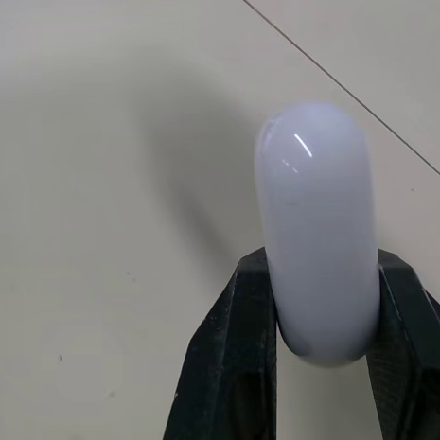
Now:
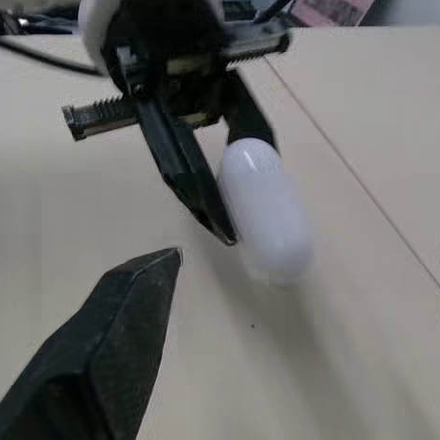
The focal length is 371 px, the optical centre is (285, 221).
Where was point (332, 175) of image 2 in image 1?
[310, 86]
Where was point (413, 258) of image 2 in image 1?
[417, 160]
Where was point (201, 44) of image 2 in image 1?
moved
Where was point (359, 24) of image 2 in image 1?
out of view
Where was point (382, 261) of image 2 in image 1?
[382, 168]
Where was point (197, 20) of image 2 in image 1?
moved
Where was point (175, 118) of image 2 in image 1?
moved
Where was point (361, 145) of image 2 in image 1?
[339, 49]
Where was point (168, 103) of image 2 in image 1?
moved
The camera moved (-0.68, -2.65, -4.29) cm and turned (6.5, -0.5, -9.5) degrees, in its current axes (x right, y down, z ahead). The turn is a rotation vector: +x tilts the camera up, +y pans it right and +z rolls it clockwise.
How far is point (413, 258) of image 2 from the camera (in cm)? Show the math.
In image 1: (417, 160)
Lens distortion: small
Corrected for the turn = (417, 160) rotated by (-6.5, 0.5, 9.5) degrees = (424, 225)
Shift in y = 225 - 258 = -33 px
Pixels from centre = 225 - 221 = 4 px
Depth = (focal length * move down - pixels from centre * move ahead) / shift = (371 * (-2.65) - 4 * (-4.29)) / (-33) = (-983.15 - (-17.16)) / (-33) = -965.99 / (-33) = 29.3 cm
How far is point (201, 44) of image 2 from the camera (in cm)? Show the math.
In image 1: it moved, so can't triangulate
Estimated depth: about 14.6 cm
